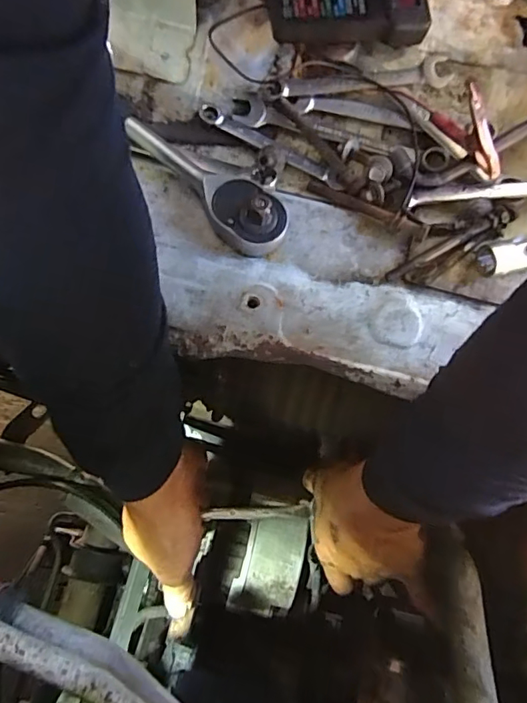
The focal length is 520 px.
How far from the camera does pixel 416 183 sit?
1.255 feet

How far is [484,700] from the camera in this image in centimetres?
30.3

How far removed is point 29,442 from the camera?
29.27 inches

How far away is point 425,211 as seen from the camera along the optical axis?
1.308ft

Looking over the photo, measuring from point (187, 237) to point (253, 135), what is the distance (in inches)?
4.02

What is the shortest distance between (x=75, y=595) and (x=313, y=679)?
39.5cm

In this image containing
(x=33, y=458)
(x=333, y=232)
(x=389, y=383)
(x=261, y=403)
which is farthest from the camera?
(x=33, y=458)

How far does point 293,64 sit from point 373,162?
113mm

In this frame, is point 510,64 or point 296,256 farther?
point 510,64

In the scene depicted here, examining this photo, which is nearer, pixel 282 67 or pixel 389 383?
pixel 389 383

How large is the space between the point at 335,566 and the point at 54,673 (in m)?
0.28

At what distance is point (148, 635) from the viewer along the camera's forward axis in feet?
1.65

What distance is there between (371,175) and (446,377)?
0.553ft

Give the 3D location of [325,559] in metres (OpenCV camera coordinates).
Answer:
(0.052, 0.177, 0.436)

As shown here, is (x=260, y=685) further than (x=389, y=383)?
Yes

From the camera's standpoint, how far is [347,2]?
0.39m

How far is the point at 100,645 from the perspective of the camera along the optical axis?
0.24m

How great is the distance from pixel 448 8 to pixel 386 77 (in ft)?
0.28

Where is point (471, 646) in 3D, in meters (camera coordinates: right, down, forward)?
(0.131, 0.185, 0.323)

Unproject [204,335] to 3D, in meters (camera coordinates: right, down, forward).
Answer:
(-0.039, -0.011, 0.338)

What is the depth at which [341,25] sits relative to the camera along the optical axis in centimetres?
38.8

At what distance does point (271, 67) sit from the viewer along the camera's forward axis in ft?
1.35

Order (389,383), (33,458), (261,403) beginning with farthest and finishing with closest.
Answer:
(33,458)
(261,403)
(389,383)
